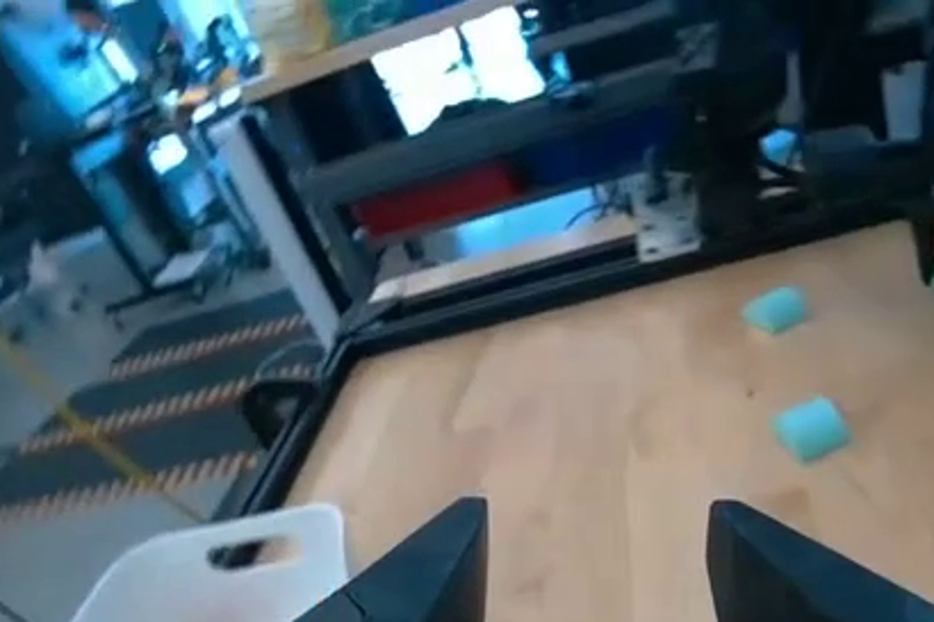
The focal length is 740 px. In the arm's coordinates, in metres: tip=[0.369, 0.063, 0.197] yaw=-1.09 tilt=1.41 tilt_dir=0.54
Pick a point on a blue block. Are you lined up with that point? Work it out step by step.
Blue block: at (812, 429)
Spot straight below the gripper: below the image
Gap right in the image ≈ 0.087 m
Gap up in the image ≈ 0.258 m
Image right, in the arm's axes = (cos(yaw), sin(yaw)) = (cos(-1.09), sin(-1.09)) = (0.462, -0.887)
Image up, in the arm's axes = (-sin(yaw), cos(yaw)) = (0.887, 0.462)
Move = gap right × image right + gap up × image up = 0.087 × (0.462, -0.887) + 0.258 × (0.887, 0.462) = (0.269, 0.042) m
New position = tip + move = (0.369, 0.063) + (0.269, 0.042) = (0.638, 0.105) m
Length of the move = √(0.269² + 0.042²) = 0.272 m
Lined up (within 0.02 m)? 0.272 ≥ 0.02, so no
